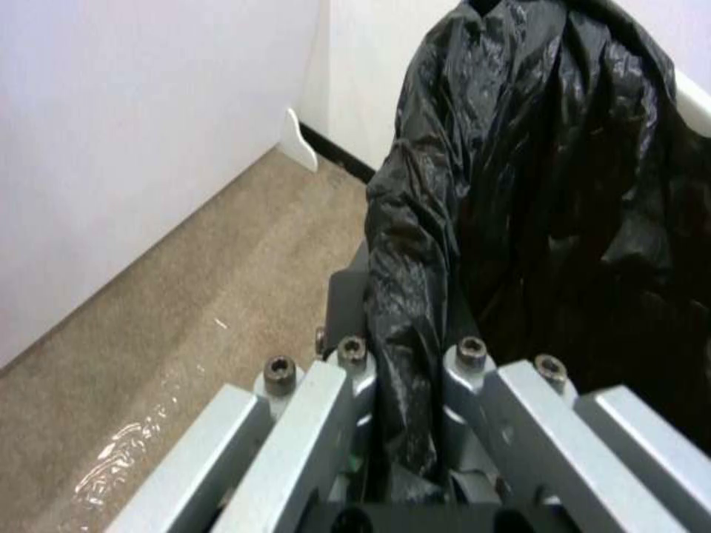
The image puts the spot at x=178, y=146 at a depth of 64 cm.
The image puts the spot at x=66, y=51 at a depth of 38 cm.
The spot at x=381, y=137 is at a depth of 116 cm.
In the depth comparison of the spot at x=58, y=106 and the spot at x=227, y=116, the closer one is the spot at x=58, y=106.
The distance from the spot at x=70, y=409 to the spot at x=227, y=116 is 49 cm.
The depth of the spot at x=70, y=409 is 48 cm.
